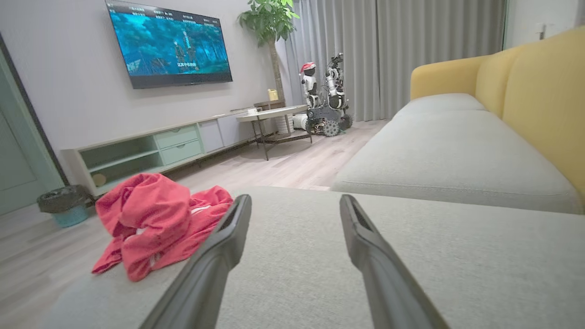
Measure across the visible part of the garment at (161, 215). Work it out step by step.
Actual size: about 15.8 cm
Endpoints: (150, 272), (169, 179)
Apparent size = sqrt((169 - 150)^2 + (272 - 179)^2) = 95 px
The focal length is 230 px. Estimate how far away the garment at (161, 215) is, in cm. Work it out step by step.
Depth = focal length * actual size / apparent size = 230 * 15.8 / 95 = 38.3 cm
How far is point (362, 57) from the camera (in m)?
3.382
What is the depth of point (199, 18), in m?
2.451
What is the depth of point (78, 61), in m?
1.664
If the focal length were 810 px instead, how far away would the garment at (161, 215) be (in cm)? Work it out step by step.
Depth = focal length * actual size / apparent size = 810 * 15.8 / 95 = 134.7 cm
